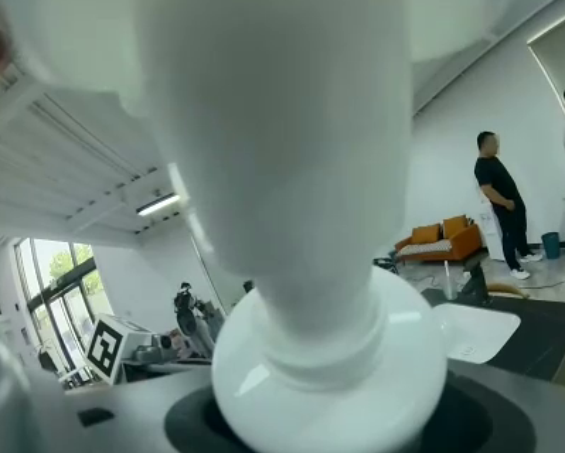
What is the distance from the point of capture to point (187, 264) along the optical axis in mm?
4719

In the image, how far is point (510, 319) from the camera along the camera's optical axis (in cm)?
42.3

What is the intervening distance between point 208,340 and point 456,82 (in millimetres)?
5980

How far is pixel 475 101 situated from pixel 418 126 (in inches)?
51.10

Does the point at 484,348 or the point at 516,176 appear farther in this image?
the point at 516,176

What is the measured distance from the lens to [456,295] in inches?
29.58

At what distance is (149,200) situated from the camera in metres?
3.574

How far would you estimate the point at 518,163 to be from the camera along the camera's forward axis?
1742 mm

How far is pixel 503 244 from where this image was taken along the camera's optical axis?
1646 millimetres

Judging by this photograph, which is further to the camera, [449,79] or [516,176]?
[449,79]

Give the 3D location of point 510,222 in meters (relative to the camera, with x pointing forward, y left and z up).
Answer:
(1.543, -2.532, 0.127)

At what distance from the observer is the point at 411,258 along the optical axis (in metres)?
3.836

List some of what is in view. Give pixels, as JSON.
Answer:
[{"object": "white bottle", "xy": [316, 305]}]

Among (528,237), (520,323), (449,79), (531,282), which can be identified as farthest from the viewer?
(449,79)

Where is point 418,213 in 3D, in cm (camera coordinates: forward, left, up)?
(409.0, -297.0, 36.9)

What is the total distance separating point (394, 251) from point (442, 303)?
4435 millimetres

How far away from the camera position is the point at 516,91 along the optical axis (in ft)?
4.859

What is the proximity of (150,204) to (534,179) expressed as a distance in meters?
5.292
